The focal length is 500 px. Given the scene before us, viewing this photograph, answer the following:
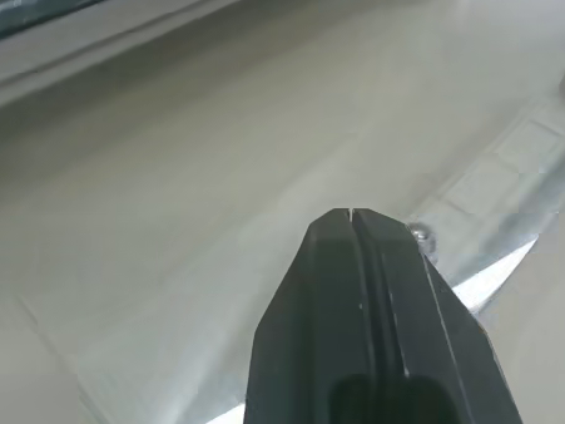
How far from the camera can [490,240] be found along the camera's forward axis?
0.404 feet

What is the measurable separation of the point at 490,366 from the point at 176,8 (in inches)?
5.41

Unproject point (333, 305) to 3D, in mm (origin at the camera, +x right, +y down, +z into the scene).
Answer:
(7, 12, 65)

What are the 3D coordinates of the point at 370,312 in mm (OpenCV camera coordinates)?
(11, 13, 64)

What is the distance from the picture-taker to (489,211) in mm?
130

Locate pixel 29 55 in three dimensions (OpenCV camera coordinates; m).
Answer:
(-0.066, -0.041, 0.132)

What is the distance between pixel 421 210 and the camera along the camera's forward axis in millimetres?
133

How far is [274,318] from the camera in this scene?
7.4cm

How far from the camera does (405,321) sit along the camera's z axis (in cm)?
6.2

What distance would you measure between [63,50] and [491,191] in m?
0.124

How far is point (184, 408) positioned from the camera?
9.8 cm

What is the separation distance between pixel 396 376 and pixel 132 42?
5.15 inches

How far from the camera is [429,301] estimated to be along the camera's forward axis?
0.217ft

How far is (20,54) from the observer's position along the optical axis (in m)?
0.132

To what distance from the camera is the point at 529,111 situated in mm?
160
